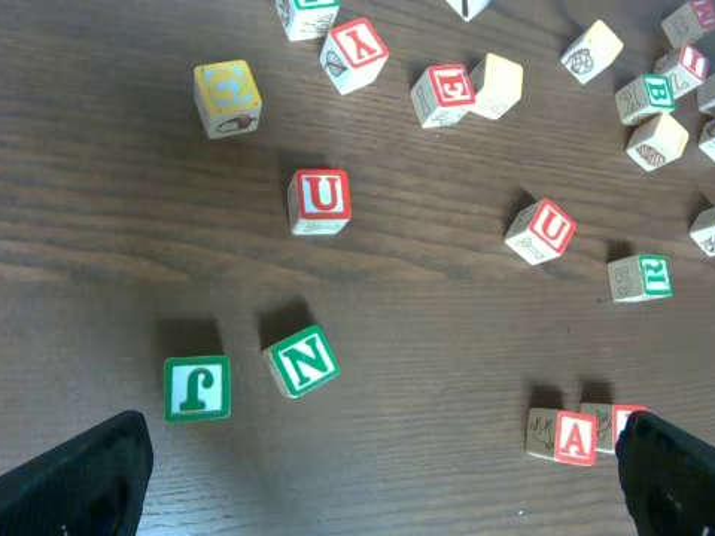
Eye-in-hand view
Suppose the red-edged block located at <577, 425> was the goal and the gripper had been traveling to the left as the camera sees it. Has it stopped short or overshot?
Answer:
Overshot
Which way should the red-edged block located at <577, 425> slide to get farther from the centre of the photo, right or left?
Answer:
Right
